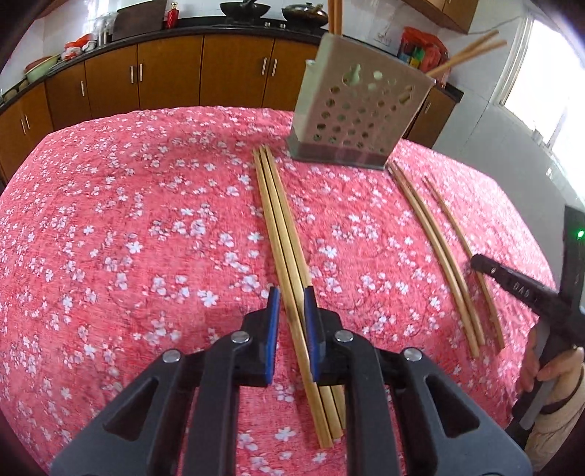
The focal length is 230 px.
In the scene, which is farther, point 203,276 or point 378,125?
point 378,125

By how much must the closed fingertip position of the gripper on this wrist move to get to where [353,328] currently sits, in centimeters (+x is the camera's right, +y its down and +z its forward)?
(4.2, 2.6, 0.9)

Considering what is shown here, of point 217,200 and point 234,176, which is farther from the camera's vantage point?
point 234,176

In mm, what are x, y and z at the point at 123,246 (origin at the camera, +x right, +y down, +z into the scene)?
(-126, 5, 134)

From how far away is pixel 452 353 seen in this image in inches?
5.39

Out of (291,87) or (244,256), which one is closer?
(244,256)

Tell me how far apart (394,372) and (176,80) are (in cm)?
143.5

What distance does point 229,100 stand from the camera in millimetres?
1119

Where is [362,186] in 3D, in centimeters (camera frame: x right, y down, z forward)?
(8.1, -6.0, 24.3)

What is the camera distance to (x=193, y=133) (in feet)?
0.782

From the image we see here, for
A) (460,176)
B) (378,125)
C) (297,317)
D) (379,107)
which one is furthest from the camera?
(460,176)

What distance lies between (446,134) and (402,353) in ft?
7.168

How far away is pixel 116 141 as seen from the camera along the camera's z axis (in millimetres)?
204

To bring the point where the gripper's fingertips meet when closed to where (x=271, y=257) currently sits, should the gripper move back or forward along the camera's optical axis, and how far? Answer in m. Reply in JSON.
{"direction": "forward", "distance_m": 0.029}

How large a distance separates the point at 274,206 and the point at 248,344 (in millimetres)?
127

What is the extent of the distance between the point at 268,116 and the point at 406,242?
0.261 meters

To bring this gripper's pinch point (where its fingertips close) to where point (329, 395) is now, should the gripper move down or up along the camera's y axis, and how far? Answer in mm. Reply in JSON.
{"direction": "down", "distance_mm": 55}

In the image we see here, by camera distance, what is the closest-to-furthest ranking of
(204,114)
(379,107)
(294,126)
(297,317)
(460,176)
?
(297,317)
(379,107)
(294,126)
(204,114)
(460,176)

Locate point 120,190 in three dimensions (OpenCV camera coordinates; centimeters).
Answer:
(-16.2, -4.6, 16.4)

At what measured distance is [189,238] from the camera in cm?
15.3

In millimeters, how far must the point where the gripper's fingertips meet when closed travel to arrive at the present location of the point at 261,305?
21

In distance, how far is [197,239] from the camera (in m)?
0.155

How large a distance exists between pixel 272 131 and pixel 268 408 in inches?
11.49

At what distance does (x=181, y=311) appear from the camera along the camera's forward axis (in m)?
0.121

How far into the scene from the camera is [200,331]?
117 millimetres

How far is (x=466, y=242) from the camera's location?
0.748 ft

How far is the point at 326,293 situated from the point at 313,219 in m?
0.068
